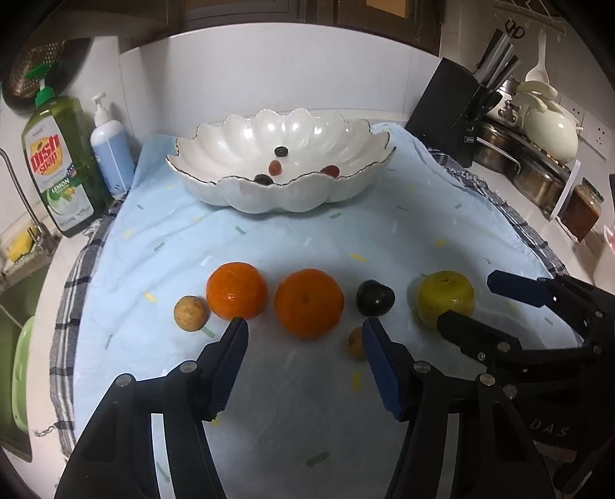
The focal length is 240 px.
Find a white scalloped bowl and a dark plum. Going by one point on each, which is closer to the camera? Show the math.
White scalloped bowl: at (215, 146), depth ≈ 32.0 cm
Dark plum: at (375, 299), depth ≈ 16.3 cm
Compare the depths: 16.3 < 32.0
Answer: dark plum
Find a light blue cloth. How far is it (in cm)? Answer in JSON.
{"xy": [308, 238], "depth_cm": 22.8}
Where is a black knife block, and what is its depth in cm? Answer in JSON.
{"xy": [457, 115], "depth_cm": 32.2}
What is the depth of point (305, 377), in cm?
14.1
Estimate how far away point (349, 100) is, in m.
0.41
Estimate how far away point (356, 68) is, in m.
0.35
